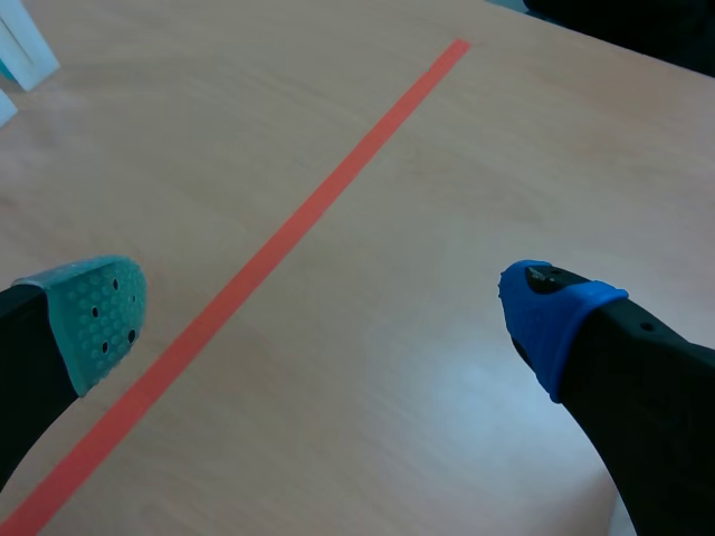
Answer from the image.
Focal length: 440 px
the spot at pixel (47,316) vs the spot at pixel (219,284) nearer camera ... the spot at pixel (47,316)
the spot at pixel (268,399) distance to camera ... 29 cm
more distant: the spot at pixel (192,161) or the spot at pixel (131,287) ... the spot at pixel (192,161)
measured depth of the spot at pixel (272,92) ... 44 cm
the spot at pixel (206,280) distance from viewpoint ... 33 cm
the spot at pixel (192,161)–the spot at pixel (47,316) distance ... 34 cm
